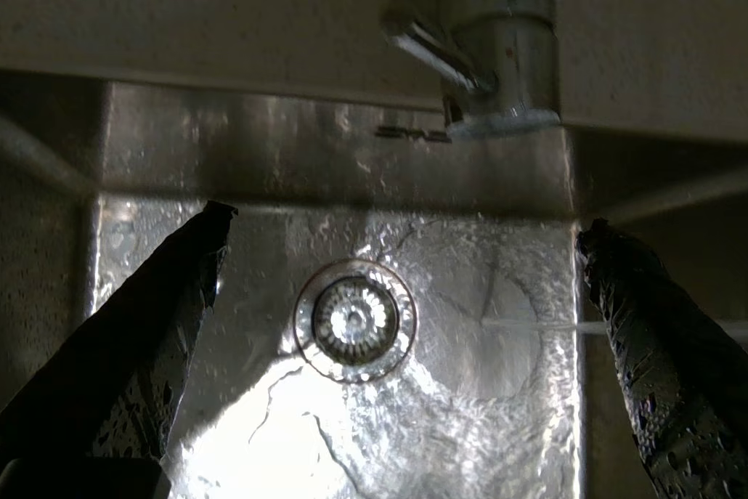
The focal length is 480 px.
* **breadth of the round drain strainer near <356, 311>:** 11 centimetres.
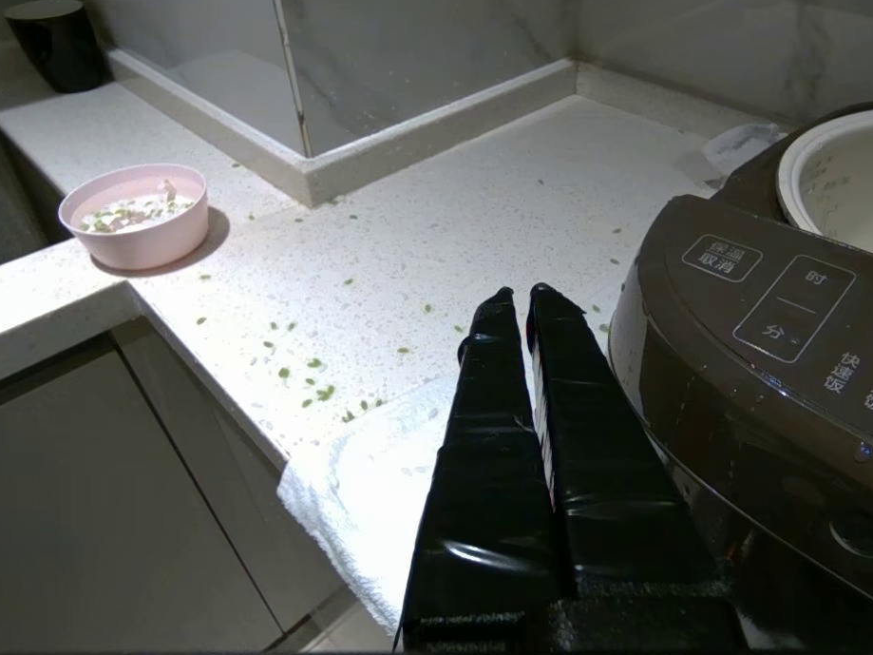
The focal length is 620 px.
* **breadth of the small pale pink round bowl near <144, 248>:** 12 centimetres.
